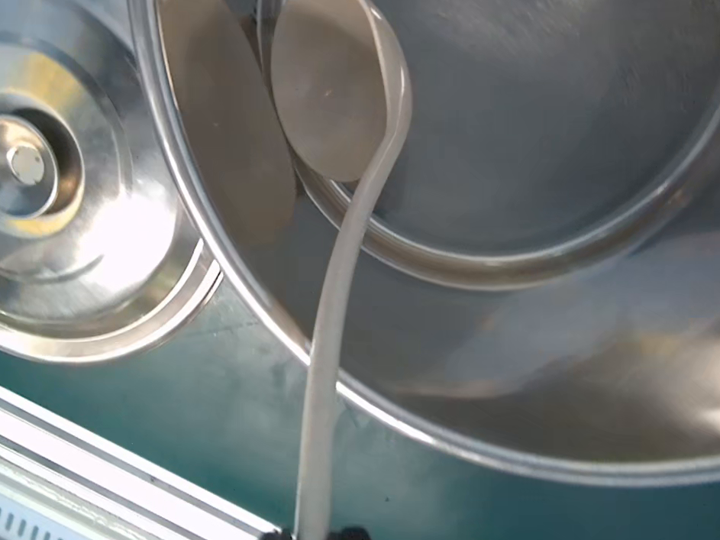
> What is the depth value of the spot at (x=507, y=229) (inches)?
12.4 in
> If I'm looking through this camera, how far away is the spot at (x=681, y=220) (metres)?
0.300 m
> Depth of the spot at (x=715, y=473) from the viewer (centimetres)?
16.5 cm
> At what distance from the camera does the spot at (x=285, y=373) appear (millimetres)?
347 mm
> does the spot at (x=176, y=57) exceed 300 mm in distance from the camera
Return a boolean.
false
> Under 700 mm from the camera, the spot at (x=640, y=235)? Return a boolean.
true
